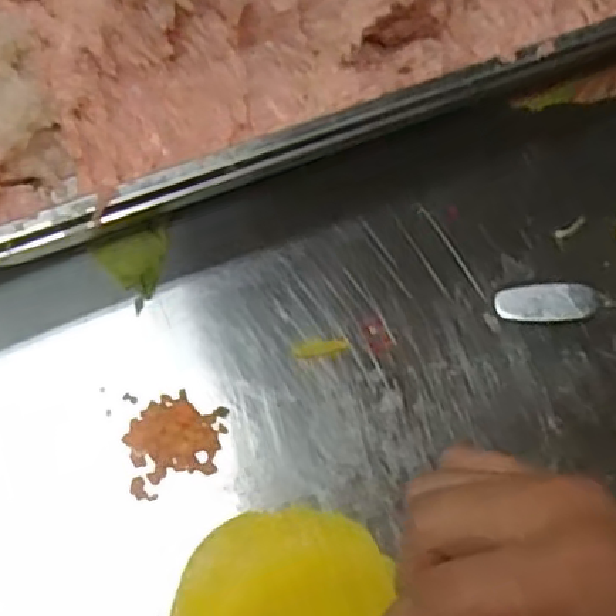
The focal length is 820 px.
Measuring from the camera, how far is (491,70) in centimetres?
39.2

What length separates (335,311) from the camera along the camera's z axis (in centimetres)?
41.5

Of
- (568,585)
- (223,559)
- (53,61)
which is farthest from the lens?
(53,61)

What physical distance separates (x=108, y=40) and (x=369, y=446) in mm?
243

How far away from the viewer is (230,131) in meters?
0.411

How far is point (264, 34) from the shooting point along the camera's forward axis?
1.296 feet

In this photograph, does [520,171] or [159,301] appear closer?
[159,301]

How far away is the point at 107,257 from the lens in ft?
1.337

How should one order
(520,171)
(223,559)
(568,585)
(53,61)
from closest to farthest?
(568,585), (223,559), (53,61), (520,171)

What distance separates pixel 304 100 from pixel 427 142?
0.082 meters

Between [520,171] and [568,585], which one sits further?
[520,171]

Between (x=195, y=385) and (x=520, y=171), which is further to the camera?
(x=520, y=171)

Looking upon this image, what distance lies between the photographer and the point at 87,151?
0.409 meters

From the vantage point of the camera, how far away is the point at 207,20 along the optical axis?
1.288ft

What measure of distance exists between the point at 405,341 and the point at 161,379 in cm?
12.2

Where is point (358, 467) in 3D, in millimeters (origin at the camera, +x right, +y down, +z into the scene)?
(23, 73, 391)

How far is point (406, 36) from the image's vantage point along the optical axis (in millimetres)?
408

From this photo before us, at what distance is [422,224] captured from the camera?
0.438 meters

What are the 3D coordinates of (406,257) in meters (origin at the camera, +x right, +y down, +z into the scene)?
(0.051, -0.027, 0.430)

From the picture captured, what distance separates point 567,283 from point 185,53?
9.01 inches

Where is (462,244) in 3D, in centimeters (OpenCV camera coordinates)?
(8.1, -3.4, 43.8)

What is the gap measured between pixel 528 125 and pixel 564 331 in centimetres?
11.9

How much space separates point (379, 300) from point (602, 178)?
5.75 inches
